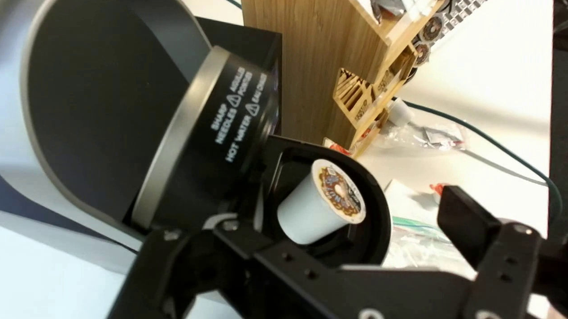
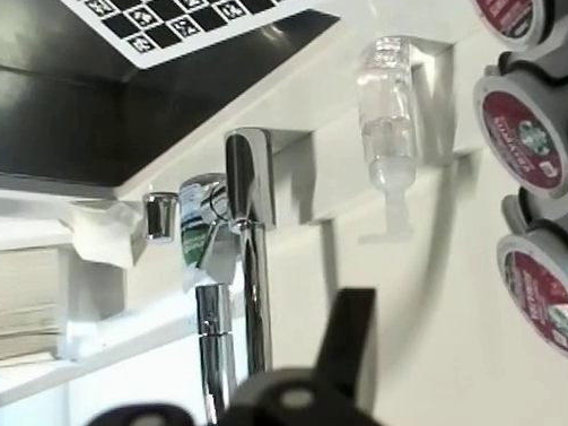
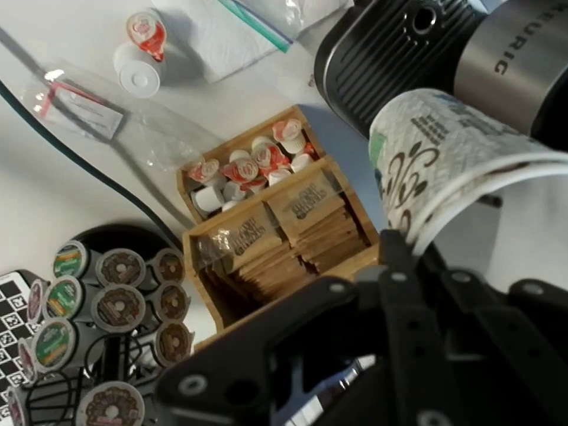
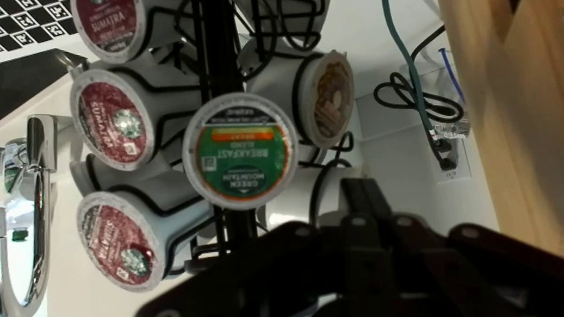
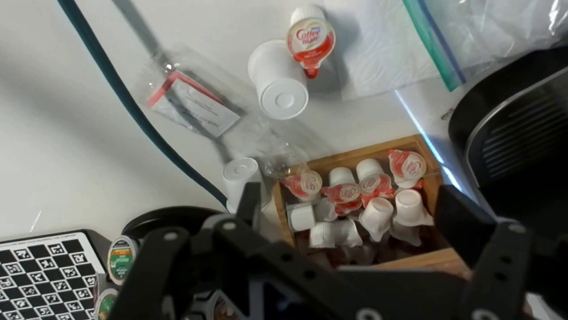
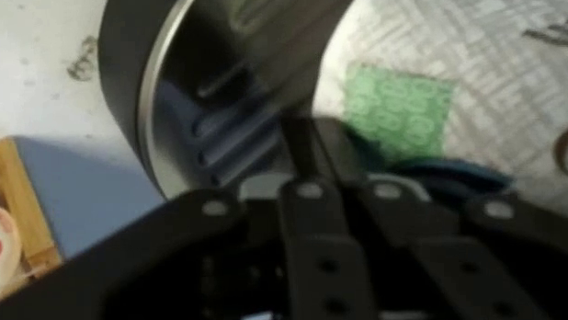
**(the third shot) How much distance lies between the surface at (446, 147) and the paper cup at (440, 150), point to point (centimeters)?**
0.3

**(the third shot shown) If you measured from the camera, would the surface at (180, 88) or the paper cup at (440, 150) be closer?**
paper cup at (440, 150)

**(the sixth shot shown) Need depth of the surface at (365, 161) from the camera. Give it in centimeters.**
16.3

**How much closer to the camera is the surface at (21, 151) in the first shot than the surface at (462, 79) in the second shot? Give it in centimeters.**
63.2

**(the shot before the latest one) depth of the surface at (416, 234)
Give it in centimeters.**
37.1

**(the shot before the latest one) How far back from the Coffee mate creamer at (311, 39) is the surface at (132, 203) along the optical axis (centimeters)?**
14.3

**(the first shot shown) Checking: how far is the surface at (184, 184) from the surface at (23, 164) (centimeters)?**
5.7

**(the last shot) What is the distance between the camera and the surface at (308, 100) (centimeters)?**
20.0

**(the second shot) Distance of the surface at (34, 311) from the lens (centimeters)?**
133.7

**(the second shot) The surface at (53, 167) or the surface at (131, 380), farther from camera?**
surface at (131, 380)

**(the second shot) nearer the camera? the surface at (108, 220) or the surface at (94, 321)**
surface at (108, 220)

